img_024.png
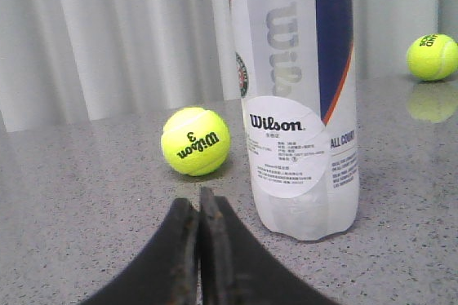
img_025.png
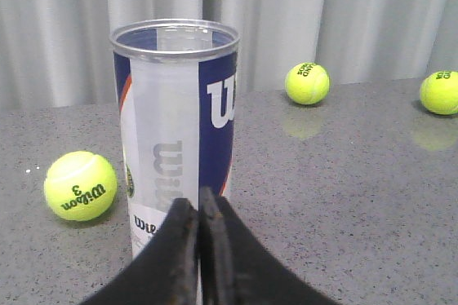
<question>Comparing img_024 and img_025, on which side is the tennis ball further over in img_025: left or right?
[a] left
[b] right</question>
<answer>a</answer>
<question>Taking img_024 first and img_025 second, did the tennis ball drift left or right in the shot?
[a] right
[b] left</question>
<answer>b</answer>
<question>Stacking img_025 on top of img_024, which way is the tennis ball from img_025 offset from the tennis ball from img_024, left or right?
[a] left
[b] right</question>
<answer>a</answer>
